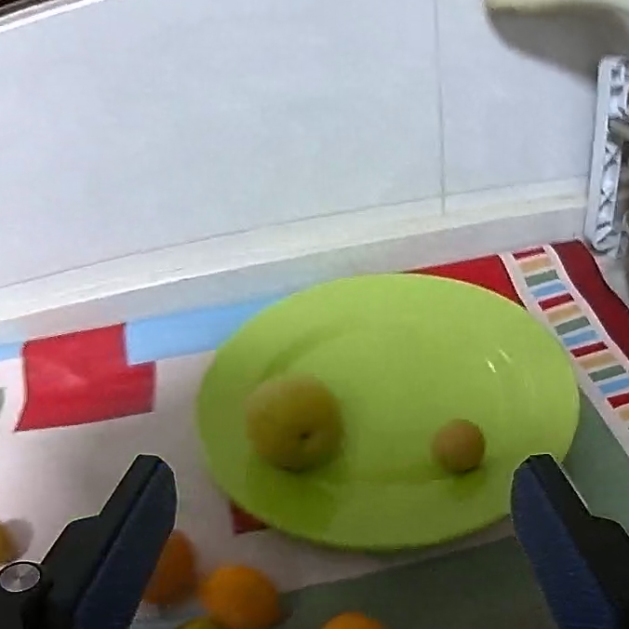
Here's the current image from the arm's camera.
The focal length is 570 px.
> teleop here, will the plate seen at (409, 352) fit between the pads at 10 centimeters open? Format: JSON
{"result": false}
